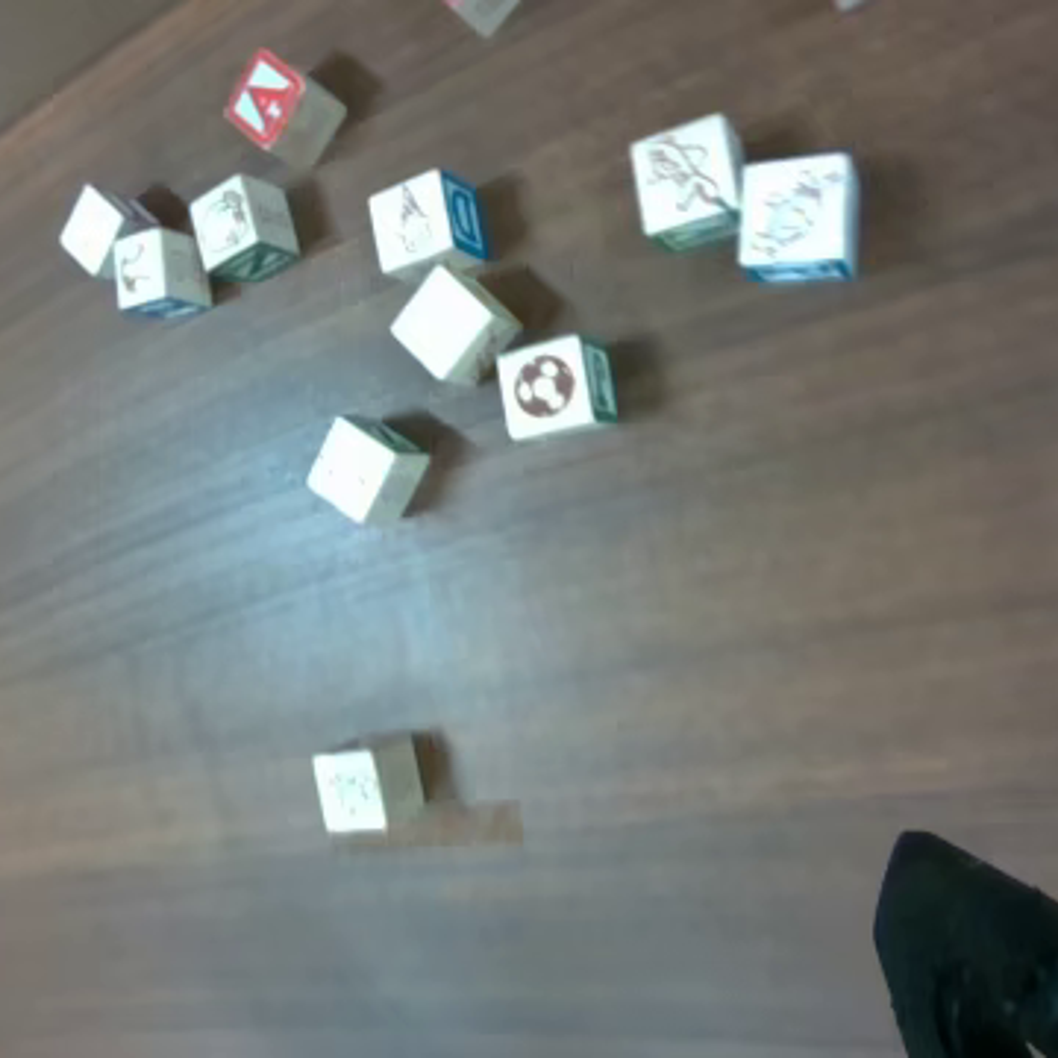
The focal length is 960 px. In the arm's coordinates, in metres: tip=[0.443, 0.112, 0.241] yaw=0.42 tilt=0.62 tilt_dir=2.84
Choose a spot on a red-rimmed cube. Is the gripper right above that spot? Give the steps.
Red-rimmed cube: pixel (289, 116)
Spot straight below the gripper: (780, 615)
Error right in the picture ≈ -0.178 m
Error up in the picture ≈ 0.185 m
Picture right, in the arm's axes = (cos(yaw), sin(yaw)) = (cos(0.42), sin(0.42)) = (0.913, 0.408)
Picture up, in the arm's axes = (-sin(yaw), cos(yaw)) = (-0.408, 0.913)
Move = error right × picture right + error up × picture up = -0.178 × (0.913, 0.408) + 0.185 × (-0.408, 0.913) = (-0.238, 0.096) m
New position = tip + move = (0.443, 0.112) + (-0.238, 0.096) = (0.205, 0.208) m
Distance to move = √((-0.238)² + 0.096²) = 0.257 m
Lined up (within 0.02 m)? 0.257 ≥ 0.02, so no
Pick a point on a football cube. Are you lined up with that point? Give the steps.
Football cube: pixel (556, 371)
Spot straight below the gripper: (780, 615)
Error right in the picture ≈ -0.067 m
Error up in the picture ≈ 0.080 m
Picture right, in the arm's axes = (cos(yaw), sin(yaw)) = (cos(0.42), sin(0.42)) = (0.913, 0.408)
Picture up, in the arm's axes = (-sin(yaw), cos(yaw)) = (-0.408, 0.913)
Move = error right × picture right + error up × picture up = -0.067 × (0.913, 0.408) + 0.080 × (-0.408, 0.913) = (-0.094, 0.046) m
New position = tip + move = (0.443, 0.112) + (-0.094, 0.046) = (0.349, 0.158) m
Distance to move = √((-0.094)² + 0.046²) = 0.105 m
Lined up (within 0.02 m)? 0.105 ≥ 0.02, so no
